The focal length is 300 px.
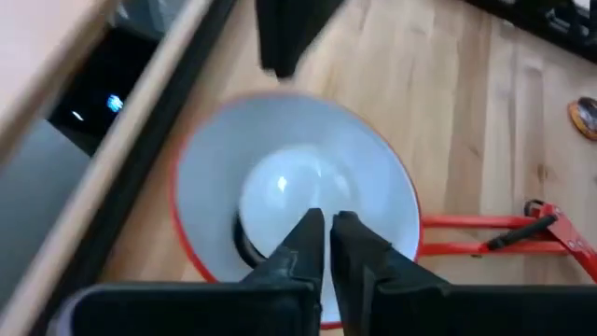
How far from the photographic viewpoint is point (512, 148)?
34.4 cm

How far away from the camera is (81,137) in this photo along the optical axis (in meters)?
0.243

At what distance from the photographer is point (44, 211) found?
219mm

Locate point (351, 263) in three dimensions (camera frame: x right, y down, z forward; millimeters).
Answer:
(12, 22, 72)

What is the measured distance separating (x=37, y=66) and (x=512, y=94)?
19.72 inches

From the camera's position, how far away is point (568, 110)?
38.7 cm

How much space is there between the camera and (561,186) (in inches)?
13.61

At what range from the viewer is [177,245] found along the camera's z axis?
0.761ft

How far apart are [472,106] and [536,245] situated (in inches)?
6.43

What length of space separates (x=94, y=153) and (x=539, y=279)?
429mm

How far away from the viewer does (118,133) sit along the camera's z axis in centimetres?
23.5

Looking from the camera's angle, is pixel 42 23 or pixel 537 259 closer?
pixel 42 23

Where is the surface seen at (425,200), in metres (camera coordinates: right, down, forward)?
(0.123, 0.029, 0.296)

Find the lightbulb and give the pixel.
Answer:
(284, 202)

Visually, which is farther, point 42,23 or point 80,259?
point 42,23

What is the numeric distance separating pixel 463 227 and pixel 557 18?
34.2cm

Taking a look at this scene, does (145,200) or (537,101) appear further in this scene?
(537,101)

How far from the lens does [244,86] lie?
0.284 meters
